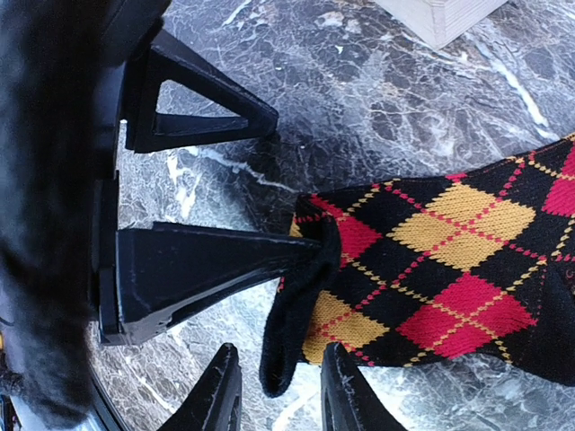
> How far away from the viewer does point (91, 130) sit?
Approximately 6.6 centimetres.
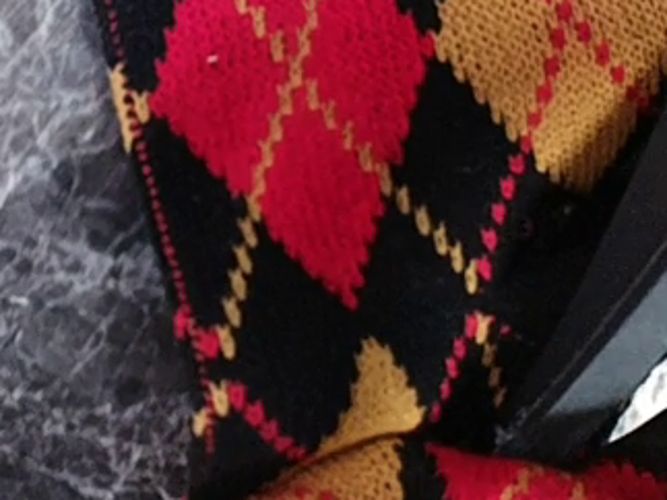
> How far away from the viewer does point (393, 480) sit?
Approximately 8.3 centimetres.
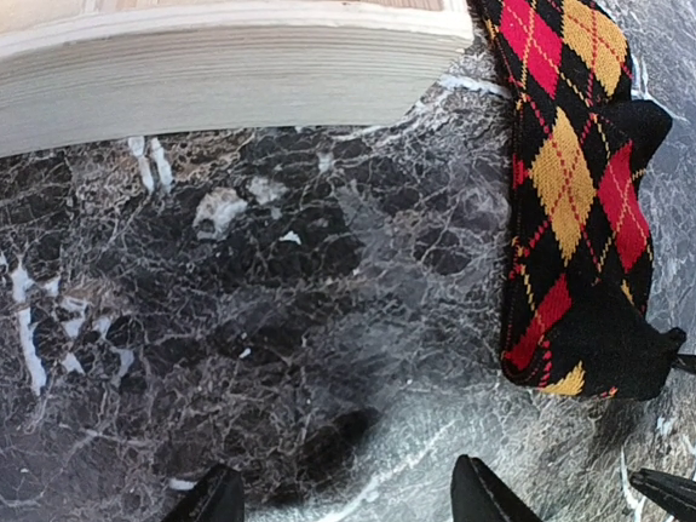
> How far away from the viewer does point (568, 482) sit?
Approximately 13.8 centimetres.
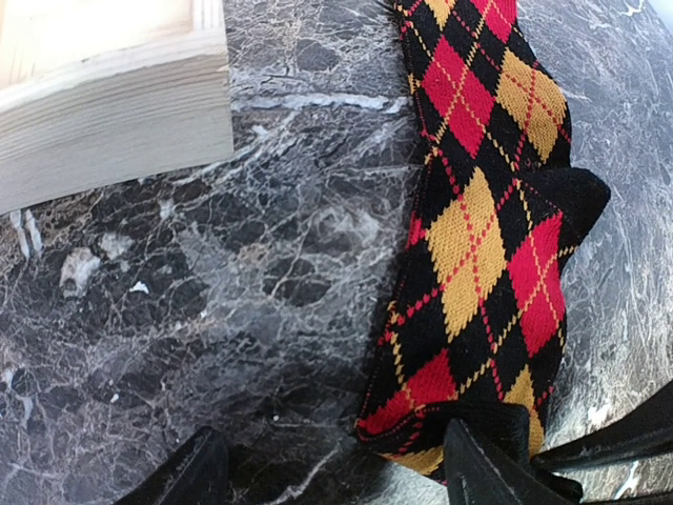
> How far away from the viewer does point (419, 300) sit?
Approximately 10.9 centimetres.
